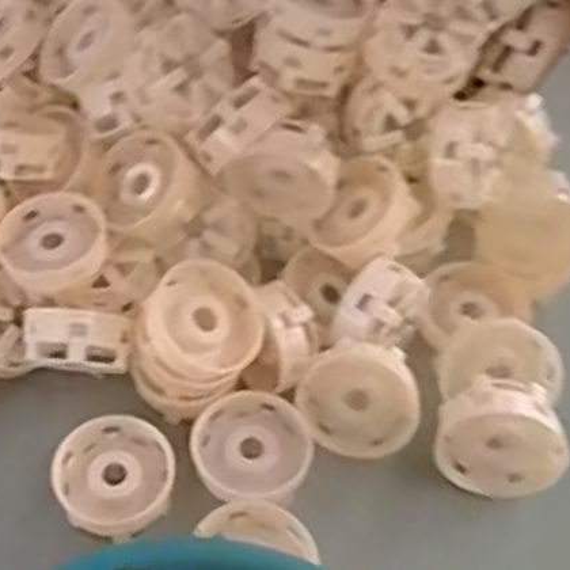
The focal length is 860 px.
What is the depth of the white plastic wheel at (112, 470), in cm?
50.1
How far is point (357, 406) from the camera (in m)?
0.48
